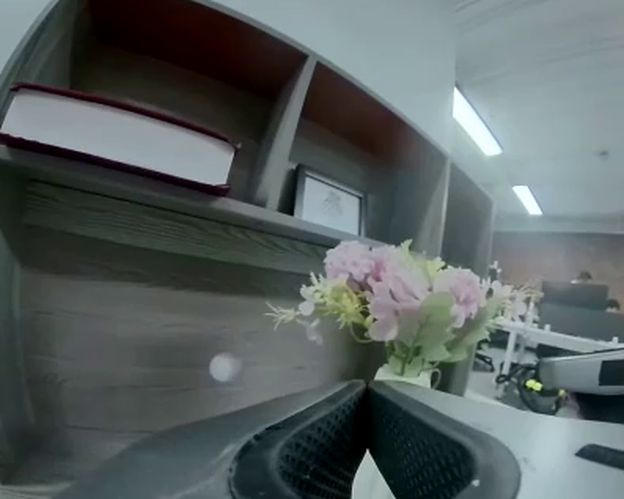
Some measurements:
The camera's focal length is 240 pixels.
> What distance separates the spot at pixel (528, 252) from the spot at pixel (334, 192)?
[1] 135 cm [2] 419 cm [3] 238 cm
[2]
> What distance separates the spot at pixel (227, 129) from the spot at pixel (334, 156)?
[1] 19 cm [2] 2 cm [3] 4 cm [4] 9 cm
[1]
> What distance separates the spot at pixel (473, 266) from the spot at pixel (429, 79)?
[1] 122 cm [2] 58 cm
[2]
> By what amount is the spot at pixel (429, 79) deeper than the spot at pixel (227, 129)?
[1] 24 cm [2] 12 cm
[1]
